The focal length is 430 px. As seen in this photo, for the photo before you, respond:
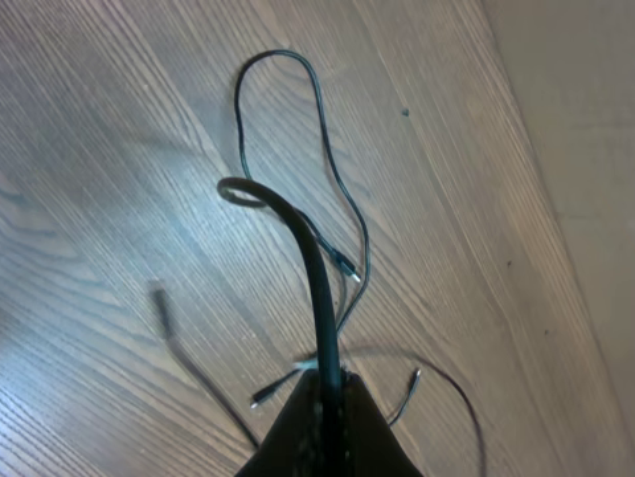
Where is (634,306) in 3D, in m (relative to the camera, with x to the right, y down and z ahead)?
(0.482, 0.104, 0.627)

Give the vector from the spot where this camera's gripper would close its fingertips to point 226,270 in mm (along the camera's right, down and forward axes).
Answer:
(-97, 0, 360)

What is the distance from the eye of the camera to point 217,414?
0.48 metres

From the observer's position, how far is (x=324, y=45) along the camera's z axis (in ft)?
1.49

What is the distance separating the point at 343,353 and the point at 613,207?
15.98 inches

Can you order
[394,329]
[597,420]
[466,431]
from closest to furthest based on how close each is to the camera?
[394,329] → [466,431] → [597,420]

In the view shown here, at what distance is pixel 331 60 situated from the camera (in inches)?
18.07

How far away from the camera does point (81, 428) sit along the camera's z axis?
0.43m

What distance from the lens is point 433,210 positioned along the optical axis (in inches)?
21.56

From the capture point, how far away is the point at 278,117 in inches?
17.63

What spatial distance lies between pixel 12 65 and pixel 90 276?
185 mm

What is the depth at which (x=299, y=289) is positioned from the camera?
49.2 centimetres

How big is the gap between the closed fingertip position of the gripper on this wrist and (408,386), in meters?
0.53

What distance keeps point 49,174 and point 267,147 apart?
0.20 m

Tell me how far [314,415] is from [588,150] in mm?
592

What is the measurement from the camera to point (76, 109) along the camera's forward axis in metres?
0.38

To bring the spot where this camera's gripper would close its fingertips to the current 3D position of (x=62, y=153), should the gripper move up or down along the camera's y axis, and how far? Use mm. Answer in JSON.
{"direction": "up", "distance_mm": 108}

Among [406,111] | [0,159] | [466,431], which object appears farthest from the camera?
[466,431]

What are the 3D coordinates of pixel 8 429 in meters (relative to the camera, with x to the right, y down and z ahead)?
(-0.281, 0.174, 0.400)

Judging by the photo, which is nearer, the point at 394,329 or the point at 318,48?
the point at 318,48

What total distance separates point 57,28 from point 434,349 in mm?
549

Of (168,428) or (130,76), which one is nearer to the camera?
(130,76)

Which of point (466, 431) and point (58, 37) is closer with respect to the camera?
point (58, 37)

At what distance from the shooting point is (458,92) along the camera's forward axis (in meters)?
0.53

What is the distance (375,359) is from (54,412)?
35.1cm

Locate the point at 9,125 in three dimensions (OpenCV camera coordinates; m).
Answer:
(-0.252, -0.093, 0.362)

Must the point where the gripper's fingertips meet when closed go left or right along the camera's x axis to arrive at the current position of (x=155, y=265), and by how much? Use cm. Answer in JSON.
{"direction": "left", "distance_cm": 16.1}
